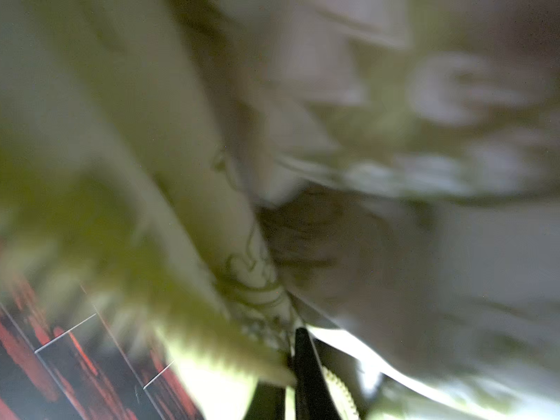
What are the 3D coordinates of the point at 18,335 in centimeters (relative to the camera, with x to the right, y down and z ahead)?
(-54.3, 24.3, 51.1)

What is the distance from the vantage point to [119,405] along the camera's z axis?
0.611 meters

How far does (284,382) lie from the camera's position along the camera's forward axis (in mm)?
75

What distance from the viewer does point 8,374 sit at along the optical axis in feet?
1.640

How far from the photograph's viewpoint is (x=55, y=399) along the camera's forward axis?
0.539m

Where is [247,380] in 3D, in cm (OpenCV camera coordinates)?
(-0.9, 4.7, 7.0)

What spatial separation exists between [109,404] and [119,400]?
0.021 metres

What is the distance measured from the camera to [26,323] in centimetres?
52.0

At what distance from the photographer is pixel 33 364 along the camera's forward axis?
522mm

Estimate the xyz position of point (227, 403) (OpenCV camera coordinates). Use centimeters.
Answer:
(-1.4, 4.7, 6.2)

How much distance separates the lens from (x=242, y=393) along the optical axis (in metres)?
0.066

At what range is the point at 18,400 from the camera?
19.93 inches

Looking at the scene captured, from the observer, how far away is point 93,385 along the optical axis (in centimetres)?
58.2
